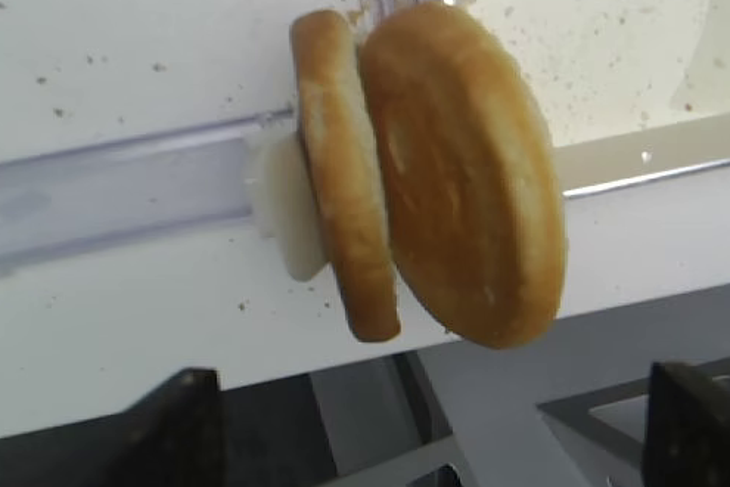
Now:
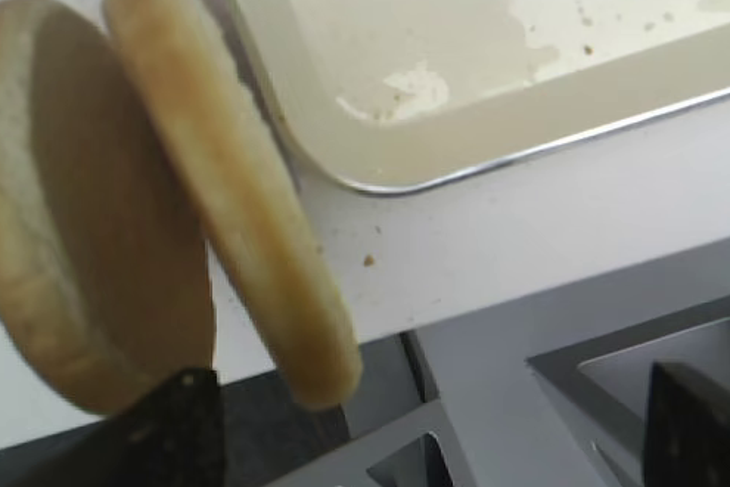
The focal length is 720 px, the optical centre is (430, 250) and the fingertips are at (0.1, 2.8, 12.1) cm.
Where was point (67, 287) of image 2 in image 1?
[382, 213]
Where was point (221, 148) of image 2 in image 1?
[522, 119]
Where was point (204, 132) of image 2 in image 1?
[510, 107]
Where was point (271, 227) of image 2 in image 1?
[548, 176]
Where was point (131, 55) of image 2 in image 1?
[450, 53]
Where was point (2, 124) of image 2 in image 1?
[349, 91]
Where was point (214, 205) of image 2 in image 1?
[508, 158]
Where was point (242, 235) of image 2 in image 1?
[525, 180]
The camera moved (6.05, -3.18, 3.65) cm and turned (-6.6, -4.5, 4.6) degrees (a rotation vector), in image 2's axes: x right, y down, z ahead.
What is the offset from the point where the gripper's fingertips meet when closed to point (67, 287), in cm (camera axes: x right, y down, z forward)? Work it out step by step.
Same point in image 1: (382, 213)
Lens distortion: small
With the camera's turn undone = (382, 213) rotated by (6.6, 4.5, -4.6) degrees = (432, 131)
Parallax in x = 432 - 67 = 365 px
Pixels from centre = 432 - 430 = 2 px
Depth = (focal length · move right - pixels from centre · move ahead) / parallax = (720 · 6.05 - 2 · 3.65) / 365 = (4356 - 7.3) / 365 = 4348.7 / 365 = 11.9 cm
Right of the camera = (x - centre x) · depth / focal length = (67 - 430) · 11.9 / 720 = -6.0 cm
Down from the camera = (y - centre y) · depth / focal length = (287 - 250) · 11.9 / 720 = 0.6 cm
Offset = (right, down, depth) - fingertips = (-6.0, 0.6, 11.9) - (0.1, 2.8, 12.1) = (-6.1, -2.2, -0.2) cm
Between the fingers? no
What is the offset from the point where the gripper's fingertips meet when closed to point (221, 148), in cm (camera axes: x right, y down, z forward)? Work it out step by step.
Same point in image 1: (522, 119)
Lens distortion: small
With the camera's turn undone = (522, 119) rotated by (6.6, 4.5, -4.6) degrees = (569, 19)
Parallax in x = 569 - 221 = 348 px
Pixels from centre = 569 - 430 = 139 px
Depth = (focal length · move right - pixels from centre · move ahead) / parallax = (720 · 6.05 - 139 · 3.65) / 348 = (4356 - 507.35) / 348 = 3848.65 / 348 = 11.1 cm
Right of the camera = (x - centre x) · depth / focal length = (221 - 430) · 11.1 / 720 = -3.2 cm
Down from the camera = (y - centre y) · depth / focal length = (148 - 250) · 11.1 / 720 = -1.6 cm
Offset = (right, down, depth) - fingertips = (-3.2, -1.6, 11.1) - (0.1, 2.8, 12.1) = (-3.3, -4.4, -1.0) cm
Between the fingers? no
